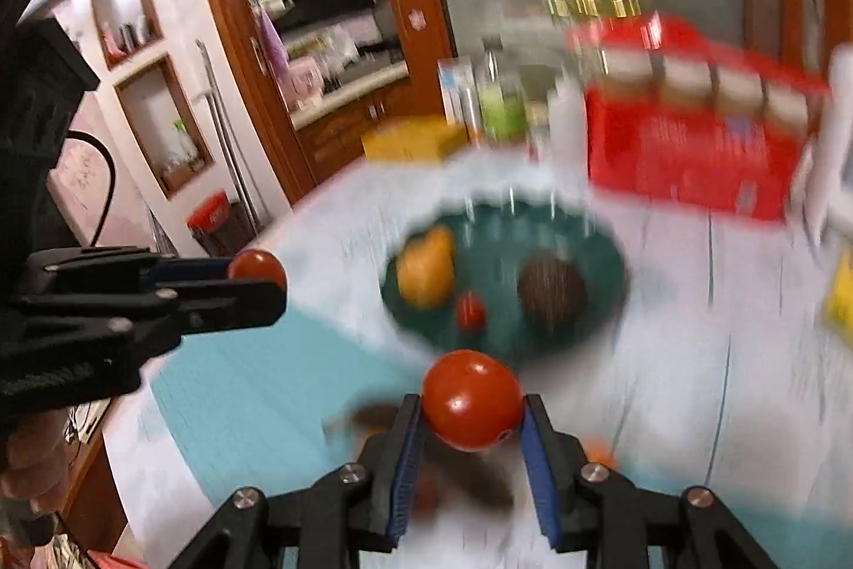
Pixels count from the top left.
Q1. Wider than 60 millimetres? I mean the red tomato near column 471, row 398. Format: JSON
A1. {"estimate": false}

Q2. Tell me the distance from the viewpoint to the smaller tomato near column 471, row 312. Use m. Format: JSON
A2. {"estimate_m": 0.304}

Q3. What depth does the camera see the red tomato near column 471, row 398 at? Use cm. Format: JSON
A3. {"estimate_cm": 10.5}

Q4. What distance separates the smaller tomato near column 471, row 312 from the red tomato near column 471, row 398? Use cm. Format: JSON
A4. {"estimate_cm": 20.0}

